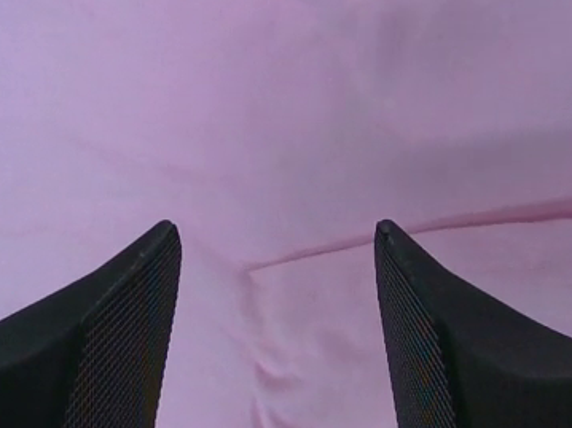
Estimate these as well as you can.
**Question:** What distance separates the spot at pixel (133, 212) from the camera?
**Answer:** 28.2 centimeters, roughly.

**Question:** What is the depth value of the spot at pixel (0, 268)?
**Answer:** I'd say 33.1 centimeters.

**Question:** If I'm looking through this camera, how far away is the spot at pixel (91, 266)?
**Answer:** It's 30.2 centimeters away.

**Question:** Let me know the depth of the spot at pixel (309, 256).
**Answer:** It's roughly 25.0 centimeters from the lens.

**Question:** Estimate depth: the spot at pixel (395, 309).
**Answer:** That's 12.0 centimeters.

